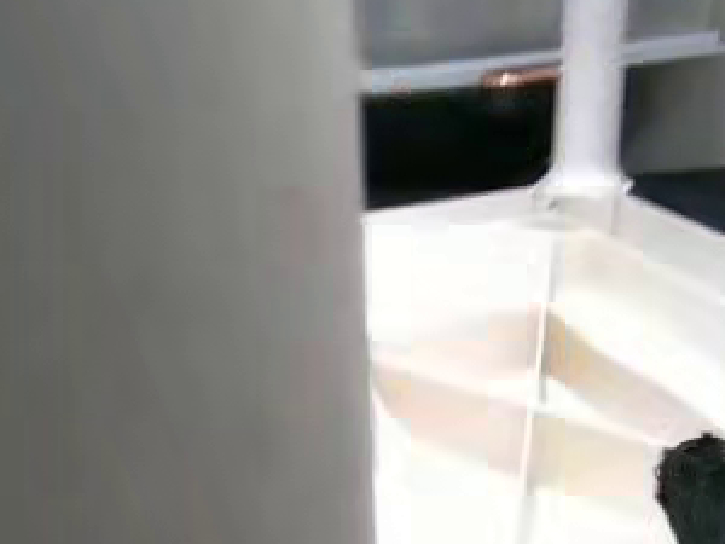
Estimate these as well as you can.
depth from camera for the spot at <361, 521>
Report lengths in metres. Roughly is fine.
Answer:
about 0.07 metres
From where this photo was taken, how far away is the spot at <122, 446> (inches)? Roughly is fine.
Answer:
about 2 inches
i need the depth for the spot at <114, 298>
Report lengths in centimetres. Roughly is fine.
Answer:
about 5 centimetres
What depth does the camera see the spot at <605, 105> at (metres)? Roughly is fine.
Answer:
about 0.51 metres
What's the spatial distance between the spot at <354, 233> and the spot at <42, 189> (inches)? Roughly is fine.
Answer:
about 1 inch
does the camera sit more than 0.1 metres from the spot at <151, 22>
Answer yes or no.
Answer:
no
